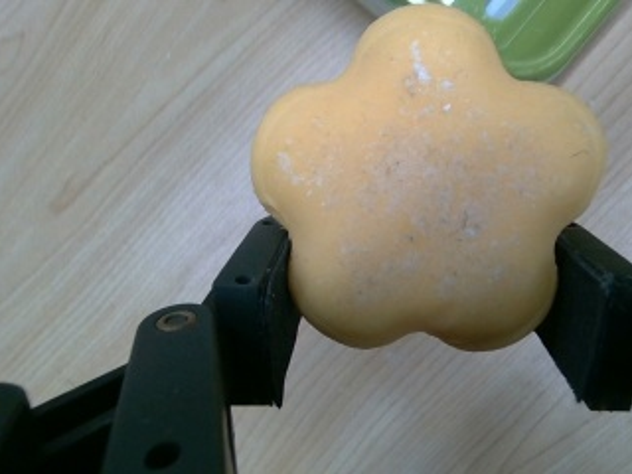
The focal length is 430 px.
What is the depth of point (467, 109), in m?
0.07
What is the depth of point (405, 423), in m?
0.19
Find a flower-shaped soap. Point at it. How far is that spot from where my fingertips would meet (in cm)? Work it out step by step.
Where the fingertips would meet: at (408, 261), depth ≈ 11.2 cm
Flower-shaped soap: at (429, 160), depth ≈ 7.5 cm
Forward = object depth - fingertip depth = 7.5 - 11.2 = -3.7 cm
Right of the fingertips ≈ 0.0 cm
Down from the fingertips ≈ -2.0 cm
Distance = √(forward² + right² + down²) = √((-3.7)² + 0.0² + (-2.0)²) = 4.2 cm
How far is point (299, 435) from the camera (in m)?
0.19
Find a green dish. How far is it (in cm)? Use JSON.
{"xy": [542, 30], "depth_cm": 14.1}
